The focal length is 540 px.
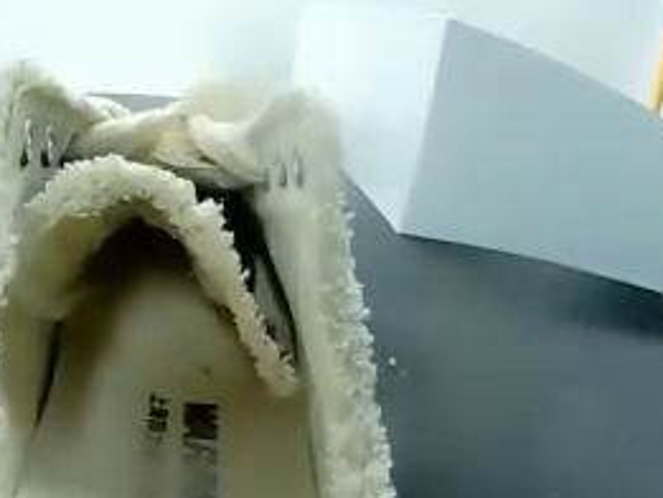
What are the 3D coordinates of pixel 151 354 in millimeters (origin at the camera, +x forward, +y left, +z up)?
(129, 46, -26)

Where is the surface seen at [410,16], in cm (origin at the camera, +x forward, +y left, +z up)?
(33.5, -6.1, 15.6)

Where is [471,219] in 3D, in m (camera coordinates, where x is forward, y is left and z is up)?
(0.353, -0.094, 0.022)

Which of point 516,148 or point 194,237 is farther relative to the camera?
point 516,148

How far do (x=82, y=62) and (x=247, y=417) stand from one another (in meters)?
1.484

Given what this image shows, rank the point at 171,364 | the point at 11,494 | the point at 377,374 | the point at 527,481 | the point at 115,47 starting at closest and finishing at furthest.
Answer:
the point at 11,494 → the point at 171,364 → the point at 527,481 → the point at 377,374 → the point at 115,47

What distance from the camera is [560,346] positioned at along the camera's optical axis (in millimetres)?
271

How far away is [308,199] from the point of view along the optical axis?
0.104 m

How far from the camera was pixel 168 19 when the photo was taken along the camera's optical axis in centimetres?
134.2

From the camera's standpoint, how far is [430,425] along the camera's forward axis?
0.606ft

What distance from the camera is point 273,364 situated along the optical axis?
12.3 centimetres

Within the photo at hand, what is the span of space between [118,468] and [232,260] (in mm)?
51

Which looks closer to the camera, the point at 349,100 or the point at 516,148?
the point at 516,148

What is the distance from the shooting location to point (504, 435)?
0.627ft

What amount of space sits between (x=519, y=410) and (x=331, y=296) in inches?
5.88

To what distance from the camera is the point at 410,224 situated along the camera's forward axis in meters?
0.344

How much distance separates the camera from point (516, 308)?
0.971 feet

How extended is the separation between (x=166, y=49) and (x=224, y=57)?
0.161 m

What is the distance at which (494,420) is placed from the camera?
0.649ft

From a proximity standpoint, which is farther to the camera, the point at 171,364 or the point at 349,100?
the point at 349,100

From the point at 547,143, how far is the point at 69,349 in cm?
32.0

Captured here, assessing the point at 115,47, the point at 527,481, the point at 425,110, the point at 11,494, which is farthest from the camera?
the point at 115,47

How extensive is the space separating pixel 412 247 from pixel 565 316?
4.11 inches
